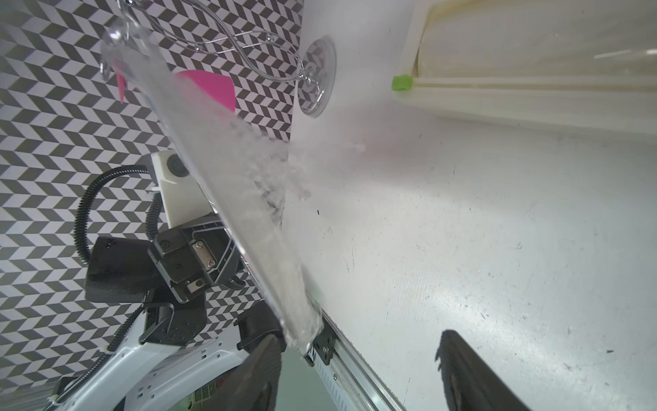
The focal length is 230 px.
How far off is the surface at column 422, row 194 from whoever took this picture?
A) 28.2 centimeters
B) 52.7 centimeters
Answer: A
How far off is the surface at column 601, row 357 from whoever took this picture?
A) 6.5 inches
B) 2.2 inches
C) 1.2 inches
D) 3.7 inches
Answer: A
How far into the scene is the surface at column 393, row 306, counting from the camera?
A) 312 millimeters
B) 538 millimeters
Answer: A
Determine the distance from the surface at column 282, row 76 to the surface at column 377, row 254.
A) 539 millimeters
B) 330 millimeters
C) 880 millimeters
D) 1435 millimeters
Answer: A
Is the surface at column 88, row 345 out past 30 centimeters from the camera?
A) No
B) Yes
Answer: B
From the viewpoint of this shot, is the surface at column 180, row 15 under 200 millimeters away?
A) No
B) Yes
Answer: A
